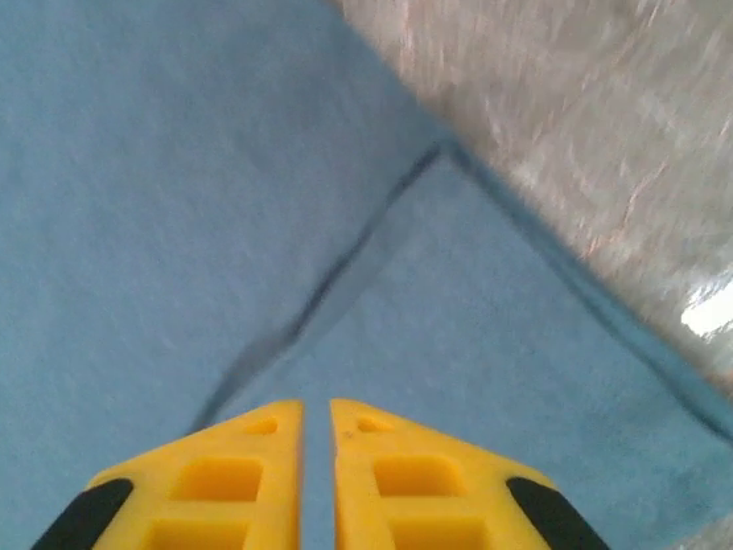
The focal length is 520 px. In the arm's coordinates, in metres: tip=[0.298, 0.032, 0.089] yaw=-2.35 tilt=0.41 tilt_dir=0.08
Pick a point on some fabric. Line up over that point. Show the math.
Fabric: pixel (144, 140)
Going straight down, the gripper lands at: (389, 299)
Gap right in the image ≈ -0.083 m
Gap up in the image ≈ 0.049 m
Image right, in the arm's axes = (cos(yaw), sin(yaw)) = (cos(-2.35), sin(-2.35)) = (-0.703, -0.711)
Image up, in the arm's axes = (-sin(yaw), cos(yaw)) = (0.711, -0.703)
Move = gap right · image right + gap up · image up = -0.083 · (-0.703, -0.711) + 0.049 · (0.711, -0.703) = (0.093, 0.025) m
New position = tip + move = (0.298, 0.032) + (0.093, 0.025) = (0.391, 0.057) m
Distance to move = √(0.093² + 0.025²) = 0.096 m
Lined up already (within 0.02 m)? 0.096 ≥ 0.02, so no
